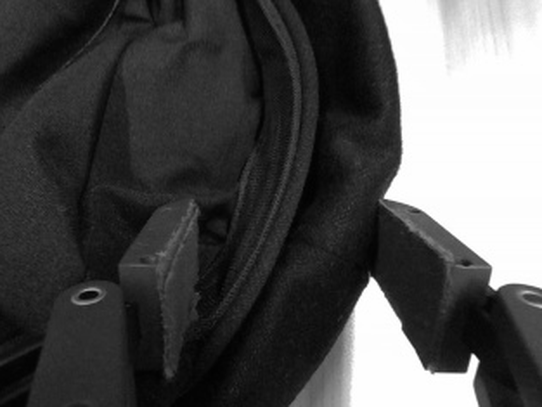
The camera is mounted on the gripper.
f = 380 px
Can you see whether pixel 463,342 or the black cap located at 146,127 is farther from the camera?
The black cap located at 146,127.
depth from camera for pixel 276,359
87 millimeters.
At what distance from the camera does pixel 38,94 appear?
84 millimeters.
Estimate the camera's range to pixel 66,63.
90 millimeters.
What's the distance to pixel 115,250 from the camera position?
82 millimeters.
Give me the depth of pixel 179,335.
70 millimeters.
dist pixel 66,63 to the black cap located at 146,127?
26 millimeters.
